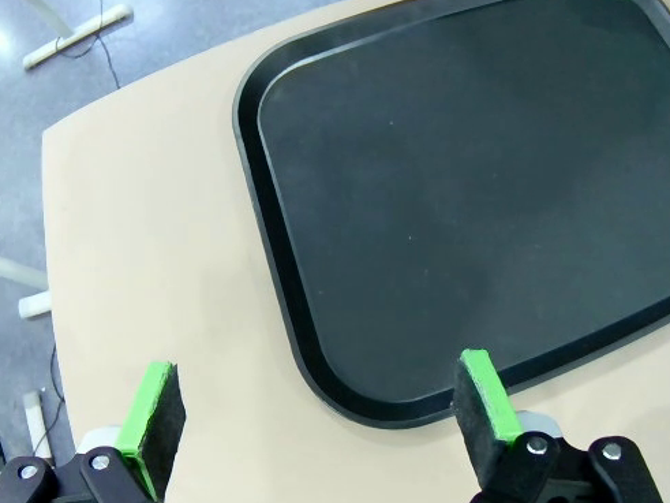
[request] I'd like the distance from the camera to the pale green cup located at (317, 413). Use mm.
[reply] The camera can't see the pale green cup from here.
[request] The surface at (627, 275) or the counter located at (142, 237): which one is nearer the camera?
[reply] The surface at (627, 275).
[request] Has the surface at (229, 472) got more than 500 millimeters of space between it and the camera? (Y/N)
[reply] N.
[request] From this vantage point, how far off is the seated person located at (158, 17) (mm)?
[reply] I don't see the seated person anywhere in the frame.
